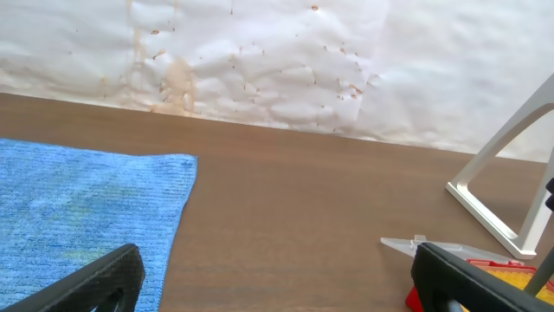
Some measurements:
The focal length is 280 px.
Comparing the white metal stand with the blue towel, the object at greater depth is the white metal stand.
